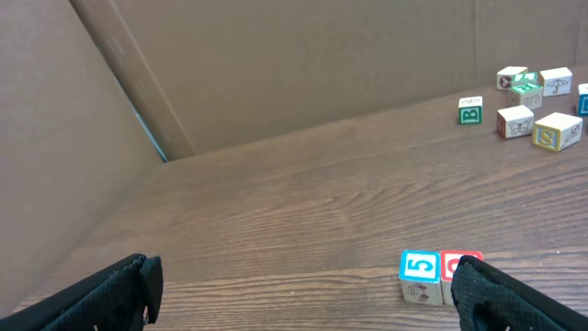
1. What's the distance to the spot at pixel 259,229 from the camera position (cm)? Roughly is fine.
40 cm
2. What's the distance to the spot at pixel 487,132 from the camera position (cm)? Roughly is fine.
41 cm
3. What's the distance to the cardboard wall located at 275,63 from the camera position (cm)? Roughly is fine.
61 cm
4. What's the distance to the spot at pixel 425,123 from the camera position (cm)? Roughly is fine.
49 cm
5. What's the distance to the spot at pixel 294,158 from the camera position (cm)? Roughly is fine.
54 cm
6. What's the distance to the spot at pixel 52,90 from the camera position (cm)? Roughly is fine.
57 cm
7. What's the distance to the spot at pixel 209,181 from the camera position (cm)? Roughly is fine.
58 cm
